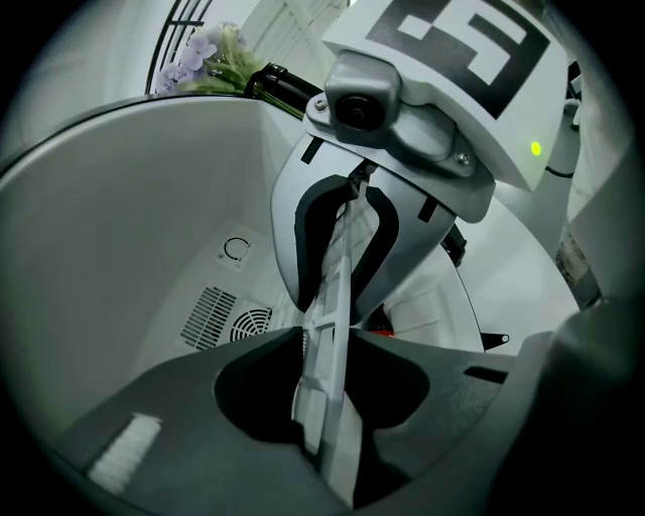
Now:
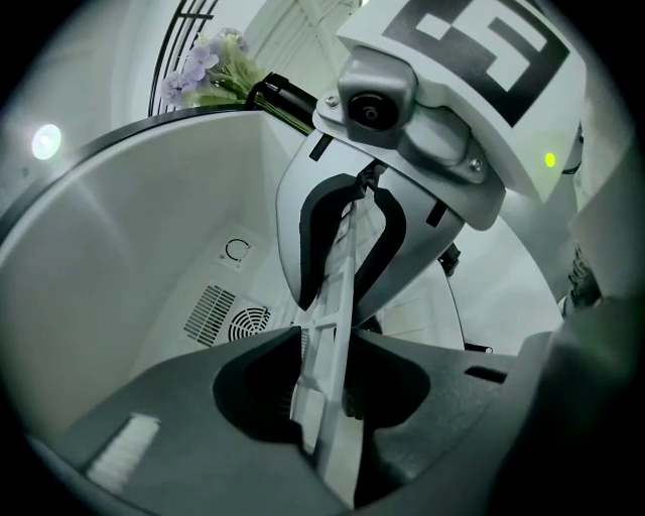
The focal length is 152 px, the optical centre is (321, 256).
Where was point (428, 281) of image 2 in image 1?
[438, 273]
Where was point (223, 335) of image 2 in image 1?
[224, 339]
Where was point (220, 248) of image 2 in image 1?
[218, 247]
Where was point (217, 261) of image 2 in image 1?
[215, 261]
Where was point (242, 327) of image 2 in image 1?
[245, 330]
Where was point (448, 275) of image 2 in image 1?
[457, 265]
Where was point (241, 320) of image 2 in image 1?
[243, 323]
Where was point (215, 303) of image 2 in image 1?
[214, 306]
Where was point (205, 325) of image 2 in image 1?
[204, 330]
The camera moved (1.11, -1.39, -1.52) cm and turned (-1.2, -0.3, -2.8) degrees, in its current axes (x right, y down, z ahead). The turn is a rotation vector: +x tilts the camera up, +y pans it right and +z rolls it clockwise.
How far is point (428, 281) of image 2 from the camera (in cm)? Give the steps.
In image 1: (438, 273)
Lens distortion: too large to triangulate
Depth ≈ 27.6 cm
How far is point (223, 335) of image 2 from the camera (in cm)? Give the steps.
In image 1: (224, 339)
Lens distortion: too large to triangulate
Depth ≈ 18.6 cm
